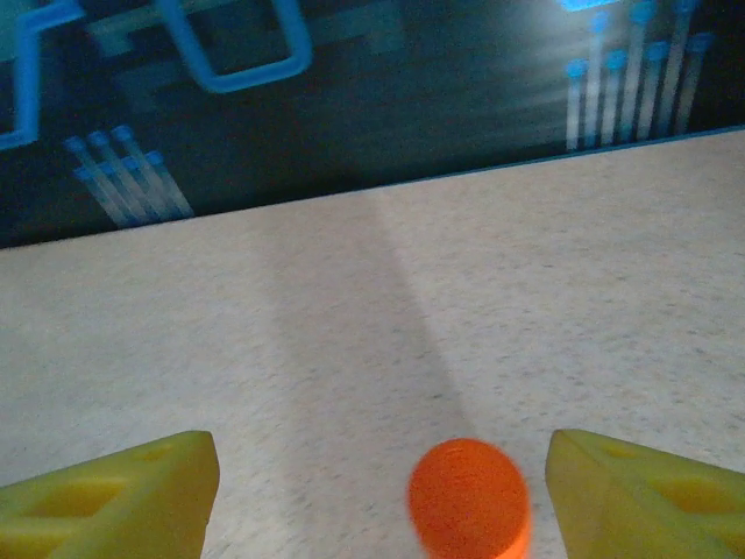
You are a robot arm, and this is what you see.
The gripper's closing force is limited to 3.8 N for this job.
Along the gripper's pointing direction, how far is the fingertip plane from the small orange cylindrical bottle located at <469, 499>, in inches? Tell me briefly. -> It's 2.3 inches.
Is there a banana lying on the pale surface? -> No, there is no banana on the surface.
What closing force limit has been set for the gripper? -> 3.8 N
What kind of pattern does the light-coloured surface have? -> It is covered in small, darker grey-brown speckles.
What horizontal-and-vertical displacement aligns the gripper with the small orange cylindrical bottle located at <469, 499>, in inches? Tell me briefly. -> About 1.5 inches to the right and 3.4 inches down.
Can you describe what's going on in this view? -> A yellow gripper with two fingers is over a pale, speckled surface, with an orange round-topped object near the right-hand finger. Behind the surface is a dark area decorated with bright blue lines and shapes.
